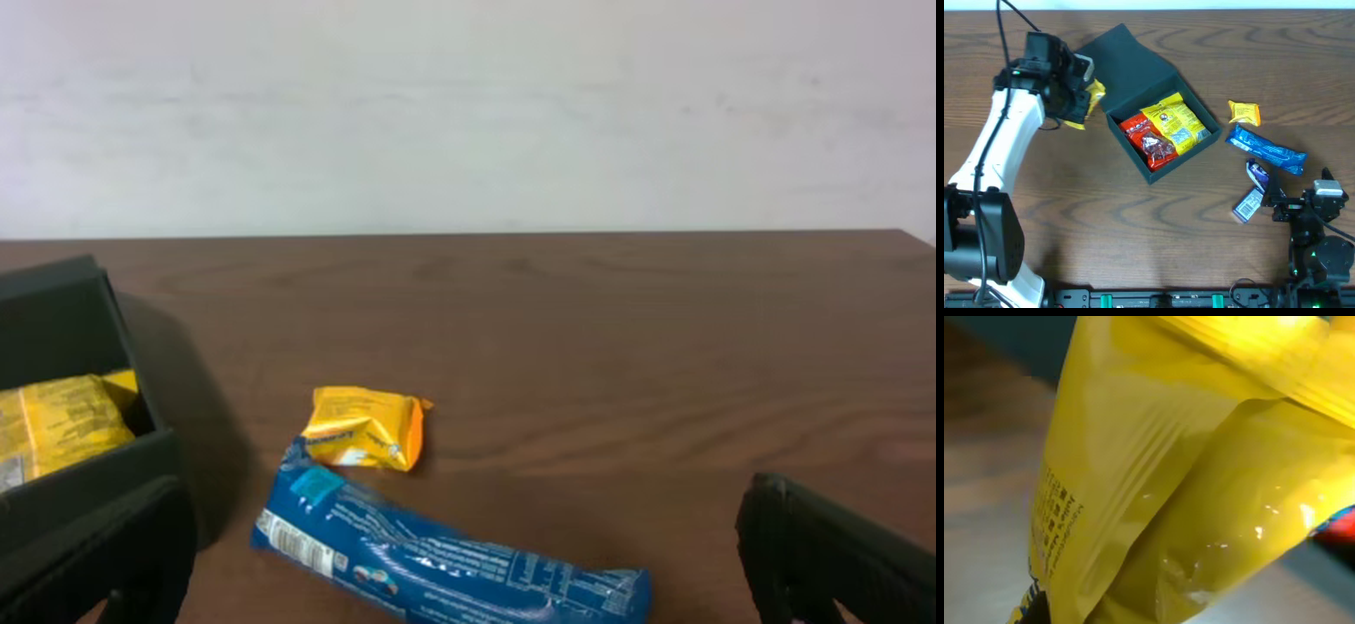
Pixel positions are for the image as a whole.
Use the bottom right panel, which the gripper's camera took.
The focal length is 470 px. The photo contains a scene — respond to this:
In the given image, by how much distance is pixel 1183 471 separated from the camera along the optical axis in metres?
0.066

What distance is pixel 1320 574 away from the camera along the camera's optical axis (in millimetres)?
251

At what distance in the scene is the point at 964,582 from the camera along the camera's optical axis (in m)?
0.202

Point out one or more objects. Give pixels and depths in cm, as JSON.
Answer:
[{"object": "yellow packet", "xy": [1193, 480], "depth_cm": 6.7}]

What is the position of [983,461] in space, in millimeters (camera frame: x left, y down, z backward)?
(74, -4, -199)

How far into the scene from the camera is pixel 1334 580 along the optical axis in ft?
0.831

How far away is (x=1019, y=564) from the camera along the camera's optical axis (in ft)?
0.683

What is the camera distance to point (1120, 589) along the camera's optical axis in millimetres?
67

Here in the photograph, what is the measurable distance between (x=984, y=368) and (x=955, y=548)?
0.082 metres

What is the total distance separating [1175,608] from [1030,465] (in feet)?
0.496

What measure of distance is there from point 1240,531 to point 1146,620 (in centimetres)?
1.8

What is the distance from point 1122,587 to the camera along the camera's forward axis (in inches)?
2.62

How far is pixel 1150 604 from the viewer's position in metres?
0.066

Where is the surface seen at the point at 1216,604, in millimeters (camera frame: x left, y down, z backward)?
(-32, 66, -237)

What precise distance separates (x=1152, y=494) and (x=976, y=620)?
17.2 centimetres
